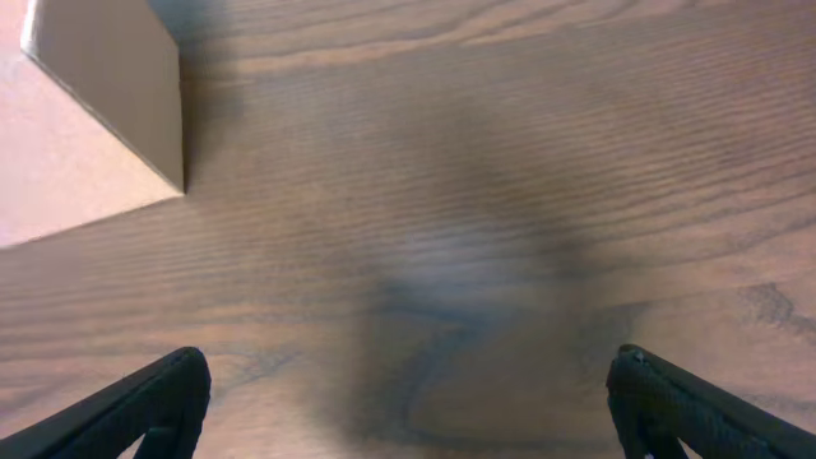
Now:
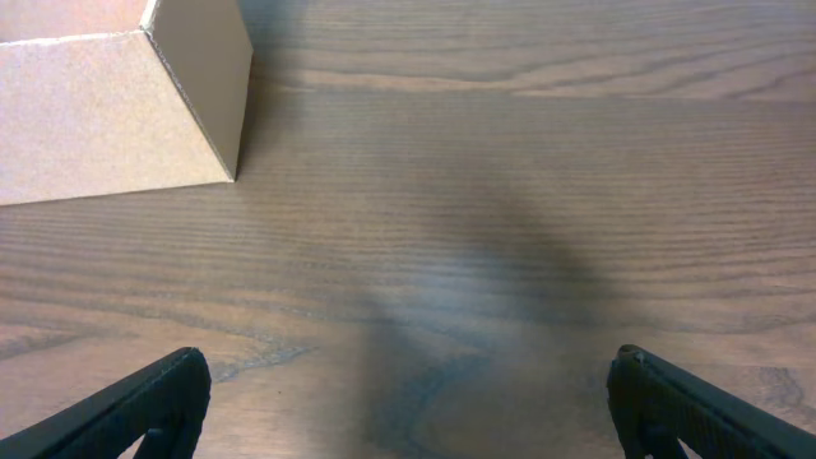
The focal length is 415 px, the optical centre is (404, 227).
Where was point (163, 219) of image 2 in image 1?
[118, 249]
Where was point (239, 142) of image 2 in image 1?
[181, 151]
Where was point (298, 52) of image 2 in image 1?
[228, 42]
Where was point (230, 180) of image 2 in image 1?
[179, 194]
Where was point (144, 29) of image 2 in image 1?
[27, 53]
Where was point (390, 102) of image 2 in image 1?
[333, 78]
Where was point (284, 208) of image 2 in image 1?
[241, 213]
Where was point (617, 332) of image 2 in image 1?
[603, 277]
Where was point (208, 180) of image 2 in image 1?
[156, 198]
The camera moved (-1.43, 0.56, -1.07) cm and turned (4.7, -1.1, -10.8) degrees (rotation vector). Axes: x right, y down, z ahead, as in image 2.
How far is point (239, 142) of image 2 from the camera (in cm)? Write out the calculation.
Same point in image 1: (181, 151)
Lens distortion: small
Without the rotation = (181, 151) rotated by (-4.7, 1.1, 10.8) degrees = (209, 148)
Disparity in x = 209 − 239 = -30 px
Pixels from centre = 209 − 404 = -195 px
Depth = (focal length × move right − pixels from centre × move ahead) ÷ disparity = (415 × (-1.43) − (-195) × (-1.07)) ÷ (-30) = (-593.45 − 208.65) ÷ (-30) = -802.1 ÷ (-30) = 26.7 cm
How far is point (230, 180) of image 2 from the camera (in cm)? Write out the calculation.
Same point in image 1: (179, 194)
Lens distortion: small
Without the rotation = (179, 194) rotated by (-4.7, 1.1, 10.8) degrees = (198, 188)
Disparity in x = 198 − 230 = -32 px
Pixels from centre = 198 − 404 = -206 px
Depth = (focal length × move right − pixels from centre × move ahead) ÷ disparity = (415 × (-1.43) − (-206) × (-1.07)) ÷ (-32) = (-593.45 − 220.42) ÷ (-32) = -813.87 ÷ (-32) = 25.4 cm
